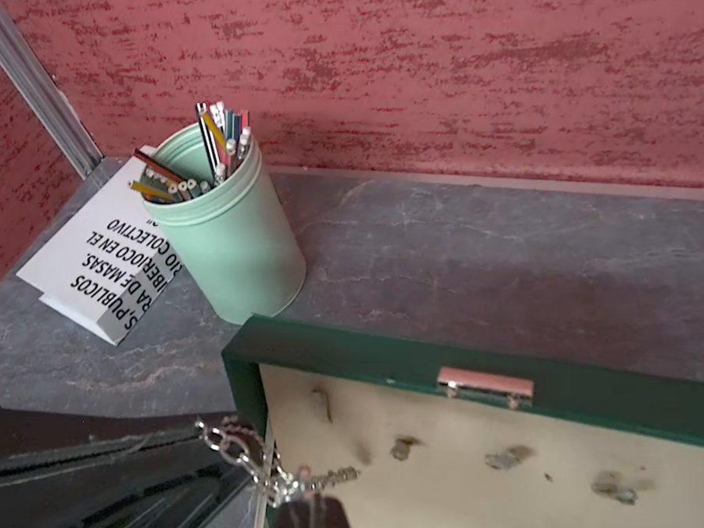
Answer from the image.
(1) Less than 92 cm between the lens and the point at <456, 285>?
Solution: Yes.
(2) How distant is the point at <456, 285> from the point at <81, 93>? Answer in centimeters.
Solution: 58.5 cm.
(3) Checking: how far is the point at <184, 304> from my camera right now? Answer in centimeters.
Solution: 54.3 cm.
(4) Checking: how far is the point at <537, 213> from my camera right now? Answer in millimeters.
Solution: 518 mm.
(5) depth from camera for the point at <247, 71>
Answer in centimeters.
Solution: 58.1 cm.
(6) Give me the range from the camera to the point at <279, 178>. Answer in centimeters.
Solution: 63.6 cm.
